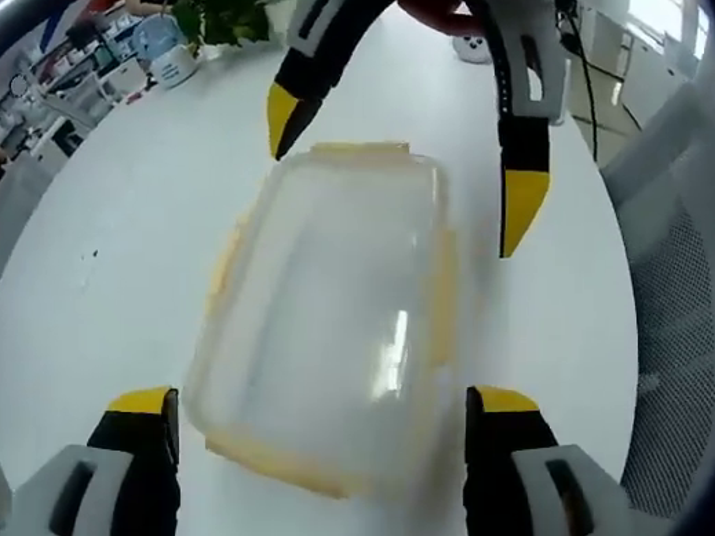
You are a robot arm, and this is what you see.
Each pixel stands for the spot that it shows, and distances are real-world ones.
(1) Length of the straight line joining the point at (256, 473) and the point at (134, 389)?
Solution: roughly 13.5 centimetres
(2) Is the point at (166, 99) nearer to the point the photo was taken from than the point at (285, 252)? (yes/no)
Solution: no
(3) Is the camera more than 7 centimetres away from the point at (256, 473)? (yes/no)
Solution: yes
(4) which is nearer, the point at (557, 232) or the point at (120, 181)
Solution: the point at (557, 232)
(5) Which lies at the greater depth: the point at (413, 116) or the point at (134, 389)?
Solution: the point at (413, 116)
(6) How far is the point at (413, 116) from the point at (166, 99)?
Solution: roughly 57.9 centimetres
